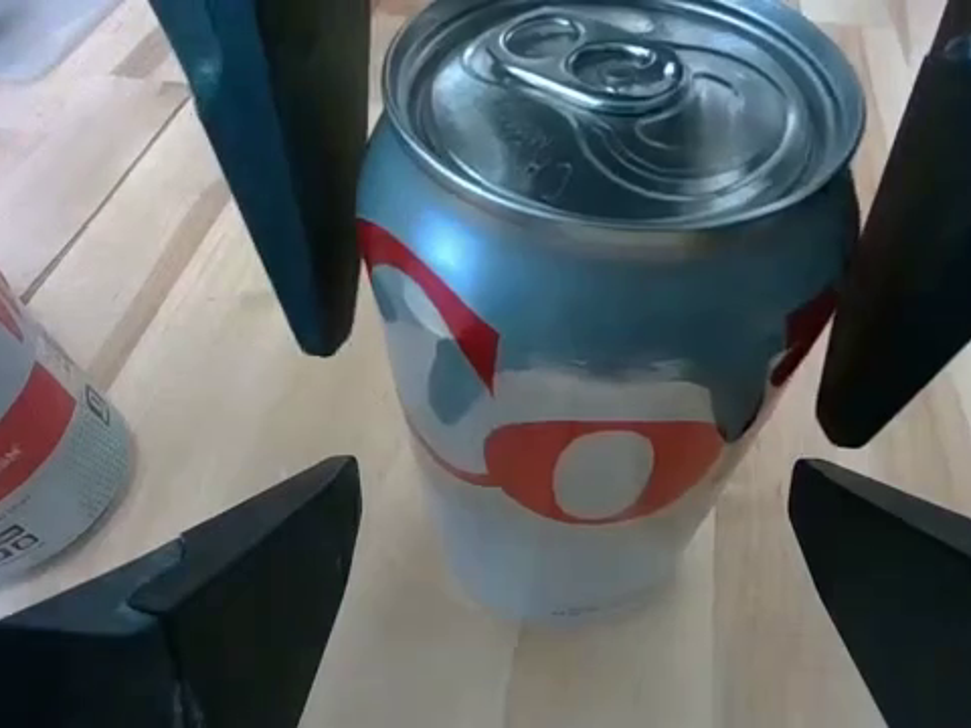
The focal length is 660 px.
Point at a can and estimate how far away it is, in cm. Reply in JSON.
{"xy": [609, 211], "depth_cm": 6.2}
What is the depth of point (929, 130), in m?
0.078
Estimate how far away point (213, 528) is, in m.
0.077
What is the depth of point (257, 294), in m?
0.217
